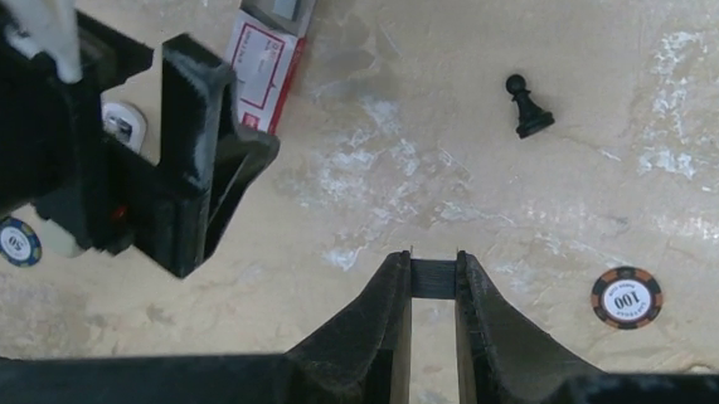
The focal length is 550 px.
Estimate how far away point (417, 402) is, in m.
0.377
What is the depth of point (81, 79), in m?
0.155
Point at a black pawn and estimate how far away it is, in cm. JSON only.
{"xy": [534, 118], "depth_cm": 28.2}
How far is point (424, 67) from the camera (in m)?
0.302
